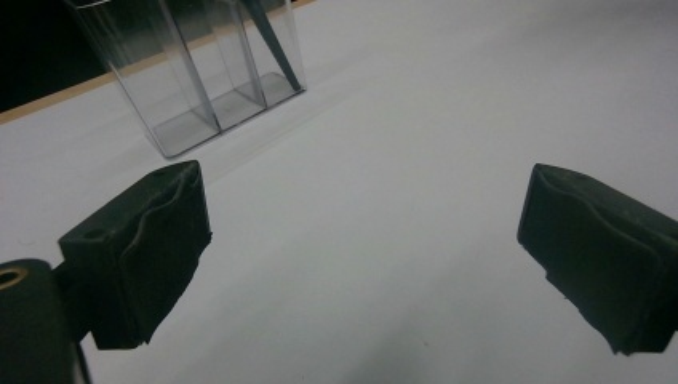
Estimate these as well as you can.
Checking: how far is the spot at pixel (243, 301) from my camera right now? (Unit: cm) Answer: About 16 centimetres from the camera.
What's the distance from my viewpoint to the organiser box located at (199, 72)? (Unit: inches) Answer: That's 9 inches.
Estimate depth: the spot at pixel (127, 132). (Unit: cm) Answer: Estimated at 29 centimetres.
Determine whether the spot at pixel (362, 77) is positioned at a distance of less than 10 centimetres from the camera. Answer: No.
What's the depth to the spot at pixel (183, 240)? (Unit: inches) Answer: Roughly 3 inches from the viewpoint.
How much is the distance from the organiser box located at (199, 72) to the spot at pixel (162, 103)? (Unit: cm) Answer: approx 3 centimetres
